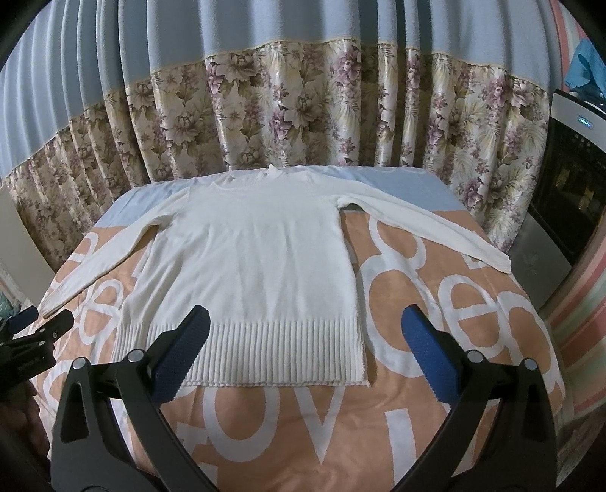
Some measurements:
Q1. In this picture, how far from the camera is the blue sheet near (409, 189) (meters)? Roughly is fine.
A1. The blue sheet near (409, 189) has a depth from the camera of 0.54 m.

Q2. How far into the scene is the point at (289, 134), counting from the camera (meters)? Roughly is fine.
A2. In this image, the depth of the point at (289, 134) is roughly 0.72 m.

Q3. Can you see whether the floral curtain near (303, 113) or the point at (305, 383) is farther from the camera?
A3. When the floral curtain near (303, 113) and the point at (305, 383) are compared by camera distance, the farther is the floral curtain near (303, 113).

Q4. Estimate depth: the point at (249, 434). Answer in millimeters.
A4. From the viewpoint of this photo, the point at (249, 434) is 174 mm away.

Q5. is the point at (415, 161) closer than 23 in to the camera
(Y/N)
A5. N.

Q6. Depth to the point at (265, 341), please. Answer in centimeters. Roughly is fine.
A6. The point at (265, 341) lies at roughly 26 cm from the camera.

